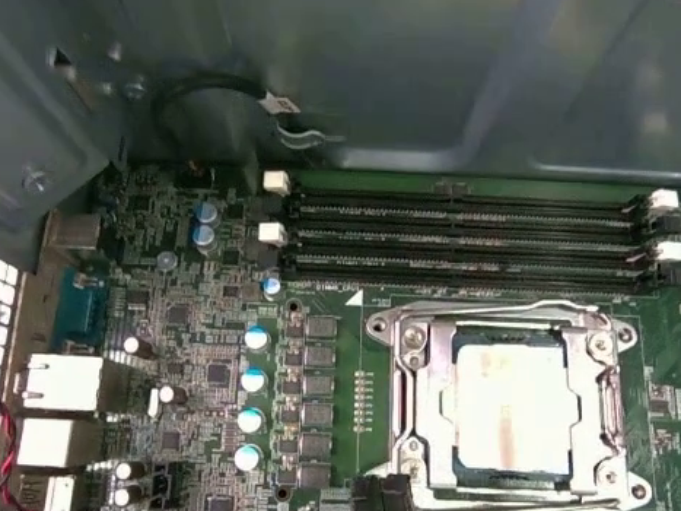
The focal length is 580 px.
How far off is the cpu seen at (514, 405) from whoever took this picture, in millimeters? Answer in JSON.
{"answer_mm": 204}
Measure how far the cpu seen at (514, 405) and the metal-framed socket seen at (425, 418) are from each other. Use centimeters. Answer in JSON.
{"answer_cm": 3.2}
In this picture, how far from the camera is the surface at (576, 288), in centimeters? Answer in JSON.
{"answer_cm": 22.3}
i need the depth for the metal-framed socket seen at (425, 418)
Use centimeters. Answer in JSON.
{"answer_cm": 20.4}
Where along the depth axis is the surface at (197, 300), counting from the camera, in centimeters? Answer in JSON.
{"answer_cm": 22.1}
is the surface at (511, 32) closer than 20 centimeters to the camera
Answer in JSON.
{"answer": true}
